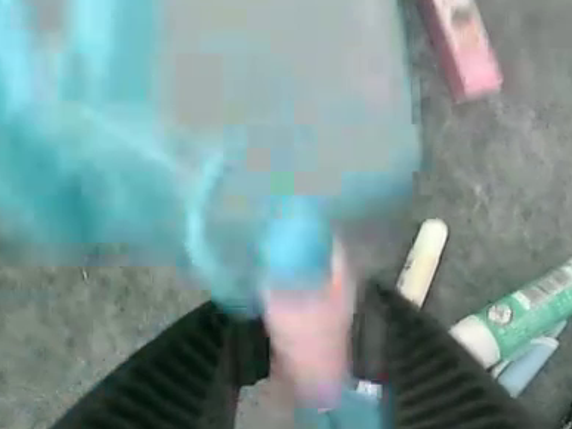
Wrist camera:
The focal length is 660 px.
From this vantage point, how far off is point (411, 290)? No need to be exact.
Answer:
0.26 m
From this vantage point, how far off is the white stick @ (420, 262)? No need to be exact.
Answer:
0.26 m
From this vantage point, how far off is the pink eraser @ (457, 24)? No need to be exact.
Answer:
0.27 m
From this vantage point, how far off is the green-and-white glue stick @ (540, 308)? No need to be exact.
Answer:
0.26 m
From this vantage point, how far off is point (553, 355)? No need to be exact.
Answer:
0.27 m
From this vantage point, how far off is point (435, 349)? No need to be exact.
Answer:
0.11 m
